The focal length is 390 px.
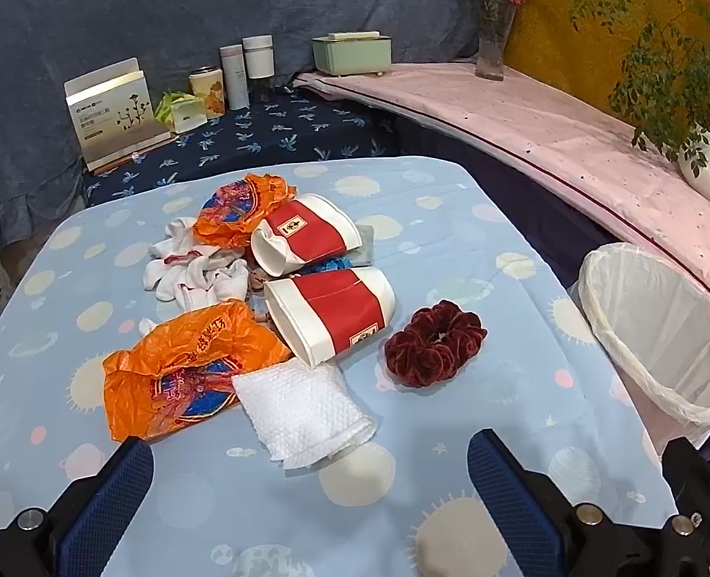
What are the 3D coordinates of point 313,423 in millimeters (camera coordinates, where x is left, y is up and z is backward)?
(26, -86, -237)

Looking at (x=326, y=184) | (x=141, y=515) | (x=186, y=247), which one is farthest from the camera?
(x=326, y=184)

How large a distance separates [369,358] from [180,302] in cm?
18.3

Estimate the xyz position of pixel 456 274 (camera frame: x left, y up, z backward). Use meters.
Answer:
(-0.103, 0.015, -0.383)

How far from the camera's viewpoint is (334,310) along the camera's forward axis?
0.283m

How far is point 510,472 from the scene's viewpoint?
0.271 ft

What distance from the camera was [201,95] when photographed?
2.818 ft

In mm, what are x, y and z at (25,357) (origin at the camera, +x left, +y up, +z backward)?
(349, -66, -297)

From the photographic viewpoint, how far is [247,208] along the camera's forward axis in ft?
1.315

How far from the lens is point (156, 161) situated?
70.8 cm

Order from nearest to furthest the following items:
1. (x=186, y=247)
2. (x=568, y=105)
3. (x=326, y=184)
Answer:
1. (x=186, y=247)
2. (x=326, y=184)
3. (x=568, y=105)

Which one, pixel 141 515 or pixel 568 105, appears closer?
pixel 141 515

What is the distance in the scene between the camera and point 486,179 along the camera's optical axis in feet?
2.637

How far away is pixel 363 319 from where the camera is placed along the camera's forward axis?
28.6 centimetres

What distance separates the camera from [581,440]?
245mm

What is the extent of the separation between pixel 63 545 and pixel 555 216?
0.802 metres

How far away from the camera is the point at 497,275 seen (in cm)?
38.2

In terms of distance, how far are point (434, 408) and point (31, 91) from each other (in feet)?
3.421

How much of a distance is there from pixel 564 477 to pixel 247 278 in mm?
301

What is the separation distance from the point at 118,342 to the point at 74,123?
0.751 meters

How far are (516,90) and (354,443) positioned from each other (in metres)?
1.094

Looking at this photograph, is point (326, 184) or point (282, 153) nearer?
point (326, 184)

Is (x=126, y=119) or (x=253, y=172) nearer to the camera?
(x=253, y=172)
